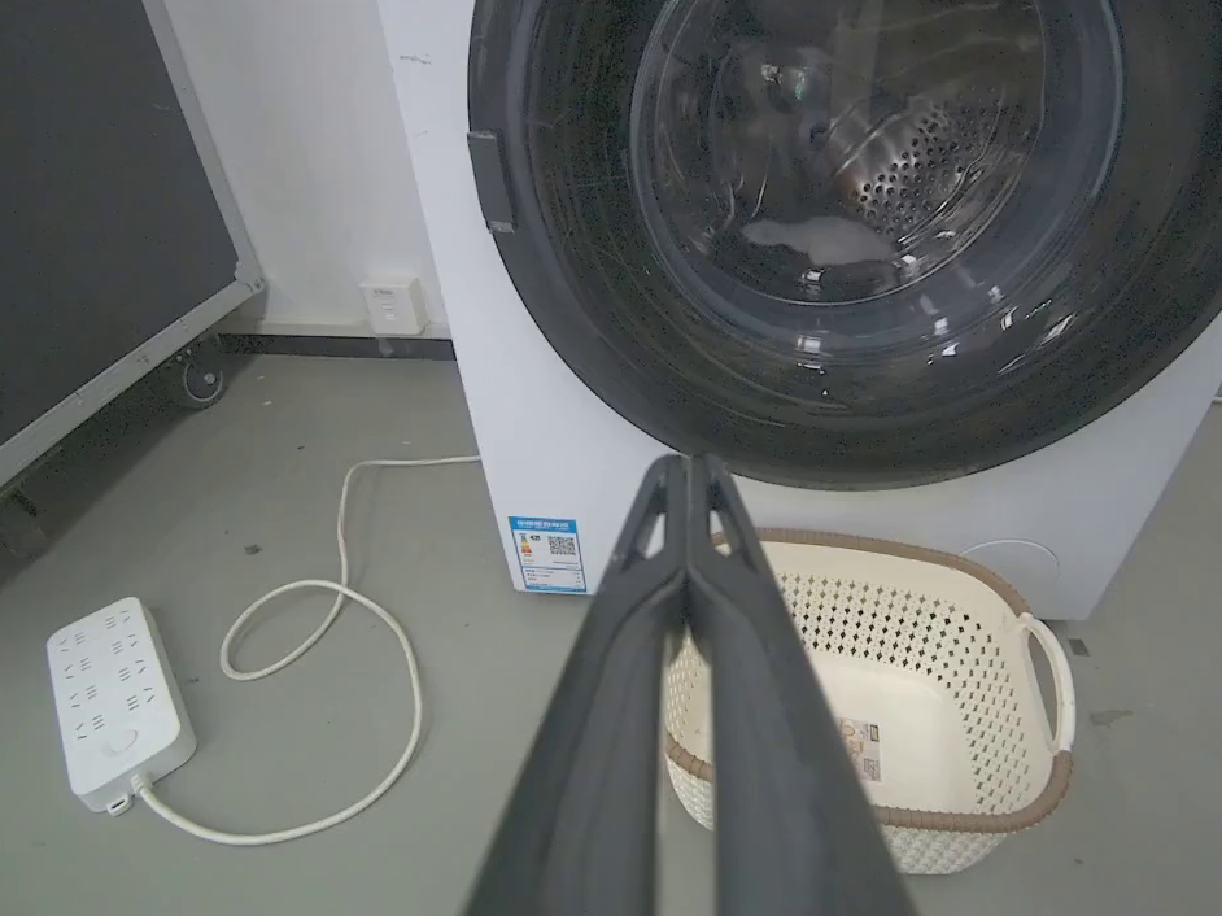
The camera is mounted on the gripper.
**Question:** Cutting a taut straight cable from the camera to each object, which object, the wall socket or the power strip, gets the shorter cable? Return JSON.
**Answer:** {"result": "the power strip"}

**Question:** Which would a lidar pulse from the camera bounce back from sooner: the wall socket or the power strip? Return JSON.
**Answer:** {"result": "the power strip"}

**Question:** To back away from the wall socket, should the gripper move toward the left or right side of the image? Return JSON.
**Answer:** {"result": "right"}

**Question:** To look directly at the wall socket, should a person sharing the camera's viewpoint turn left or right? Return JSON.
**Answer:** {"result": "left"}

